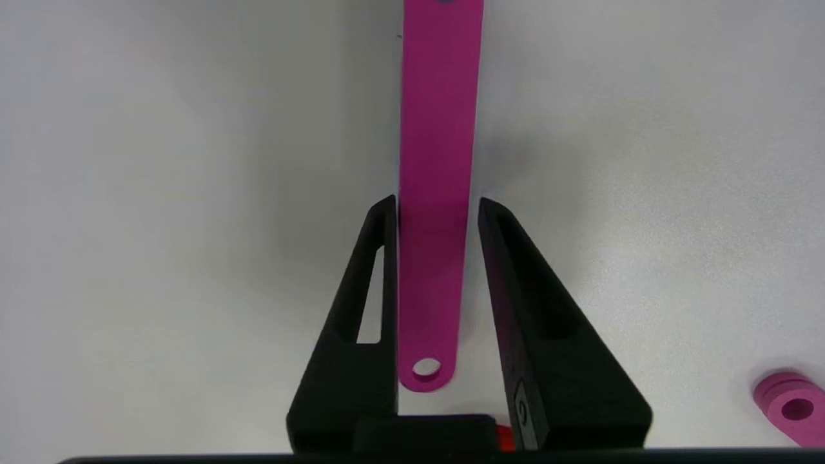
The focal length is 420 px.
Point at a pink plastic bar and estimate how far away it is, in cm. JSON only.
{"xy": [442, 21], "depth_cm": 9.9}
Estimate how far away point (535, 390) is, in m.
0.070
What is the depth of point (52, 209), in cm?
16.2
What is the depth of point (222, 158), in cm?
14.3
